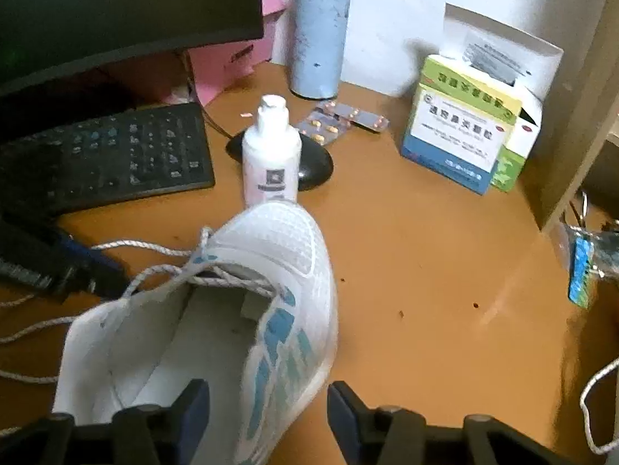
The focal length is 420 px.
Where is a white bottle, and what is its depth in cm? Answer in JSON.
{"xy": [272, 160], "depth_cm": 29.6}
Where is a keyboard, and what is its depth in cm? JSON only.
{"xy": [114, 160], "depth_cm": 36.9}
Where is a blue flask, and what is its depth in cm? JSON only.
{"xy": [322, 16], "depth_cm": 38.6}
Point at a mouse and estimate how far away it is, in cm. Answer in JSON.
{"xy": [313, 166], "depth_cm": 36.4}
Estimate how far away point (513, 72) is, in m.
0.350
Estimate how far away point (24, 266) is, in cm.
19.0
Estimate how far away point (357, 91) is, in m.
0.506
